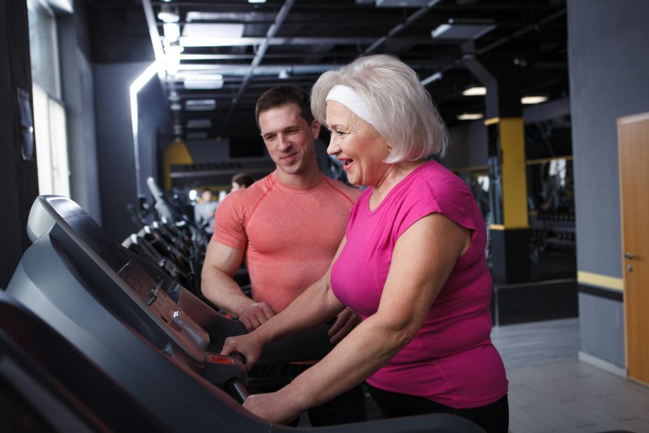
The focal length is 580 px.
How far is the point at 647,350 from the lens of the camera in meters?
4.23

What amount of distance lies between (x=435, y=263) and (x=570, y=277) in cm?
733

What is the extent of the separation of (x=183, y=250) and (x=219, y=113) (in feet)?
42.1

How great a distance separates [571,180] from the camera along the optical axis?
12875 mm

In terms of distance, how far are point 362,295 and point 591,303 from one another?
14.0ft

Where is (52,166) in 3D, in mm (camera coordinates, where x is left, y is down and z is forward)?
(2586, -477, 5523)

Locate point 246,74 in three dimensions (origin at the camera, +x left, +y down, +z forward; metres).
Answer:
(1.39, -2.54, 10.37)

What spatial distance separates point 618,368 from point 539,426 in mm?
1405

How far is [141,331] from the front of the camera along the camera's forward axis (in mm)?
825

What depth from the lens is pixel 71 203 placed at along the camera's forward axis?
97cm

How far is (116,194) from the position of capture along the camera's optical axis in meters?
7.12

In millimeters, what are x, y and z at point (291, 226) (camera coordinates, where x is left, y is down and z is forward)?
(110, 34, 1919)

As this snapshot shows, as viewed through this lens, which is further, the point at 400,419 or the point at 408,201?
the point at 408,201

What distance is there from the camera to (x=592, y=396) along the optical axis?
4078 mm

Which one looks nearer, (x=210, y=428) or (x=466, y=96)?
(x=210, y=428)

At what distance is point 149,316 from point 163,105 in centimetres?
1274

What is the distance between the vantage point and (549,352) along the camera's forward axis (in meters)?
5.22

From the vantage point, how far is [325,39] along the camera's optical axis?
763 centimetres

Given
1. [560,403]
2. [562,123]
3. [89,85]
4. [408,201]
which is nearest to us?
[408,201]

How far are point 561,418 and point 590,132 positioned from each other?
234cm

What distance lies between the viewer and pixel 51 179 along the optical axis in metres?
5.37

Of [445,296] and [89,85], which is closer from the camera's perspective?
[445,296]

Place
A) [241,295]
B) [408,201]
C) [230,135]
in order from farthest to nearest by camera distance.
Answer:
1. [230,135]
2. [241,295]
3. [408,201]
